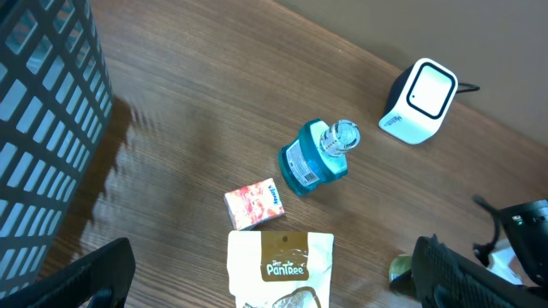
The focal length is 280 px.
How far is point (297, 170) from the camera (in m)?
0.37
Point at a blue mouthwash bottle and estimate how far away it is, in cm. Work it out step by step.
Position in the image: (312, 158)
Opposite edges: (307, 123), (333, 179)
Span in pixels = √((333 - 307)² + (179 - 123)²) = 62 px
True span ≈ 7.1 cm
Distance from the camera = focal length × true span / span in pixels = 280 × 7.1 / 62 = 32.1 cm
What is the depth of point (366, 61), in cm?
55.3
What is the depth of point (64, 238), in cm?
33.7
